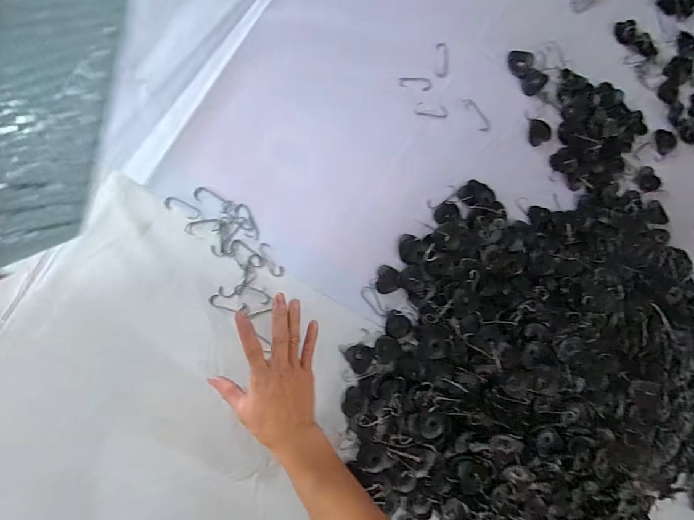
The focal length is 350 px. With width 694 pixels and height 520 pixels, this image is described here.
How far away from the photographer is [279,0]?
43.1 cm

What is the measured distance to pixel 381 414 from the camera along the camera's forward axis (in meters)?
0.440

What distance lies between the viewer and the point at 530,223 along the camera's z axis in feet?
1.552

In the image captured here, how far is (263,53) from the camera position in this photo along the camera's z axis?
428 millimetres

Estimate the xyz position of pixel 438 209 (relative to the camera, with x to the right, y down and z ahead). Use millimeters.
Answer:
(120, -67, 462)

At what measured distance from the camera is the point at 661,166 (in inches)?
20.29

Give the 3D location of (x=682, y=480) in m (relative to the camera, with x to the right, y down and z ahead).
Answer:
(0.465, 0.305, 0.487)

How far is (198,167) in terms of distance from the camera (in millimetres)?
424

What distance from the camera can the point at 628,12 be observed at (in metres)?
0.507

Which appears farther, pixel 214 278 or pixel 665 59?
pixel 665 59

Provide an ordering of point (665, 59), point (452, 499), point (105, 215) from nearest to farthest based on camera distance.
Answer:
point (105, 215) → point (452, 499) → point (665, 59)

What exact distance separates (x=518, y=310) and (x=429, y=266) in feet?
0.390

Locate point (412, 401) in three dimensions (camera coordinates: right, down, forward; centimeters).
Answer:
(8.1, 17.6, 43.7)

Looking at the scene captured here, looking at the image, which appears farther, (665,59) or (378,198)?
(665,59)

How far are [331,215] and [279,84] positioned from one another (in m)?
0.170

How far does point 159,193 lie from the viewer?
1.362 ft

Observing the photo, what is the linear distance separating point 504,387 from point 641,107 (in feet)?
1.471

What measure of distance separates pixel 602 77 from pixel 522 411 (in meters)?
0.472

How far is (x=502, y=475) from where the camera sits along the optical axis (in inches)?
17.25

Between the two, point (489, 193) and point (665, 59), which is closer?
point (489, 193)

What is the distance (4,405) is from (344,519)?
1.298 feet

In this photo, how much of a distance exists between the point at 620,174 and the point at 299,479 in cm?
56.9

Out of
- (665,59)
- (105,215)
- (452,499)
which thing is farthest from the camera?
(665,59)
